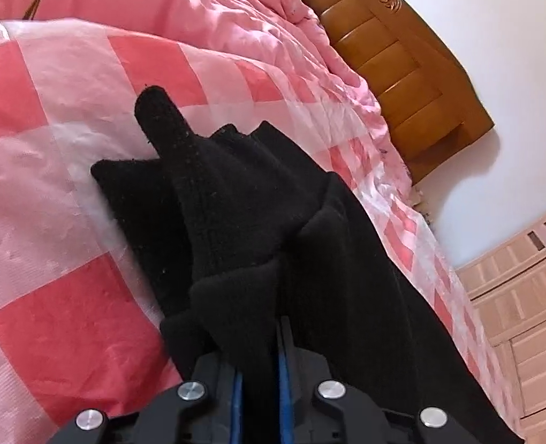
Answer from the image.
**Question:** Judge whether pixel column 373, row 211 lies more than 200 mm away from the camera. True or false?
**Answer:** True.

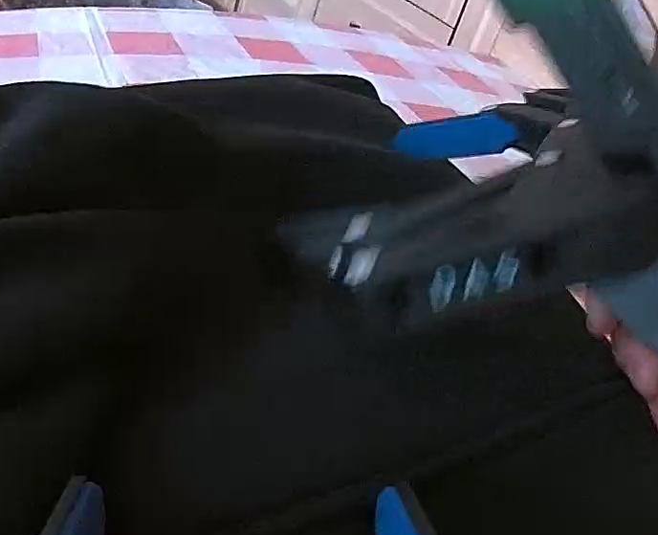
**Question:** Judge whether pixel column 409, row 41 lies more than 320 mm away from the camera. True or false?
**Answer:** True.

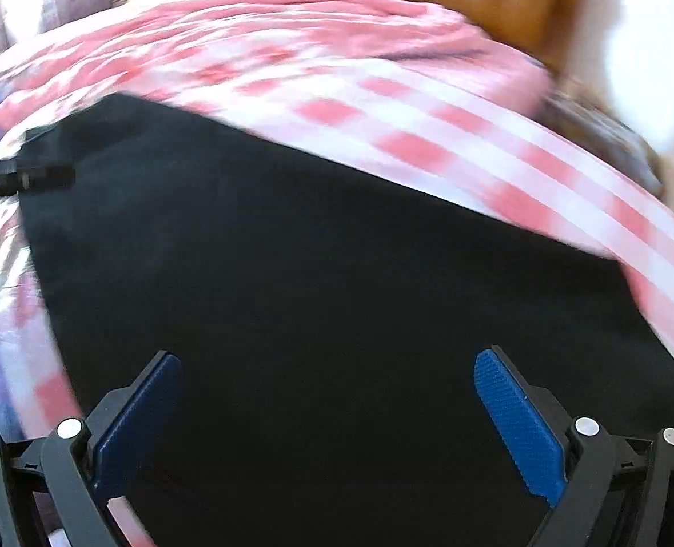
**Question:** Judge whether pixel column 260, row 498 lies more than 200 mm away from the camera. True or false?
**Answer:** False.

